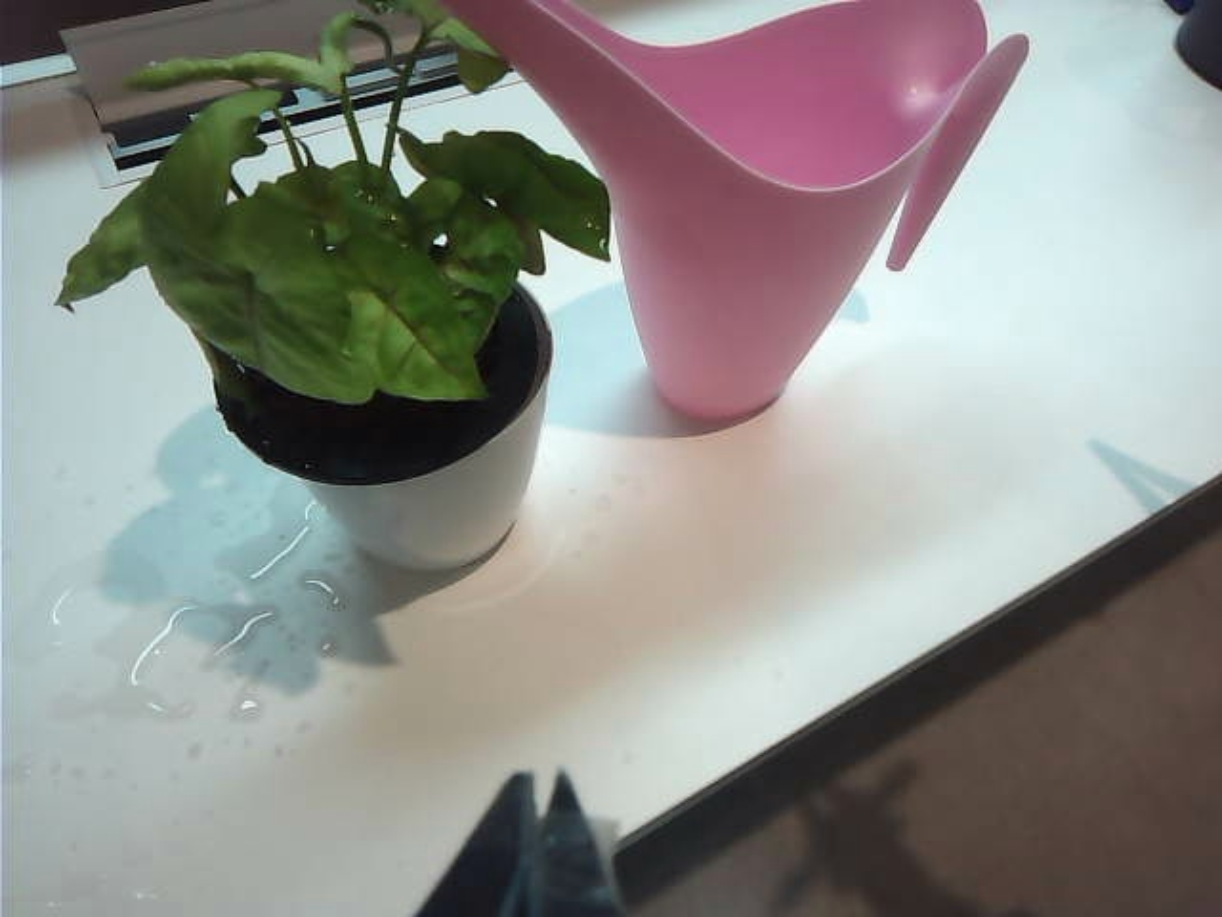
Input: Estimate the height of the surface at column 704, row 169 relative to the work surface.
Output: 207 millimetres
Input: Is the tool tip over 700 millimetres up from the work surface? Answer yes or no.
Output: no
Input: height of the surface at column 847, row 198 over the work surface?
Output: 190 millimetres
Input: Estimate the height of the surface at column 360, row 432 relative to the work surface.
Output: 131 millimetres
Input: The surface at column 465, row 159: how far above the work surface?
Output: 229 millimetres
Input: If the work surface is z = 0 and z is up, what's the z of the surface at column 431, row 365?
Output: 214 millimetres
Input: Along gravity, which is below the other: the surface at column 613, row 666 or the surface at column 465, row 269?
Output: the surface at column 613, row 666
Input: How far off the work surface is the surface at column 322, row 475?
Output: 128 millimetres
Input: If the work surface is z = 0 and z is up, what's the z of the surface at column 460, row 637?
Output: 0 millimetres
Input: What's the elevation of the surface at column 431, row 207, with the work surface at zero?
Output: 221 millimetres
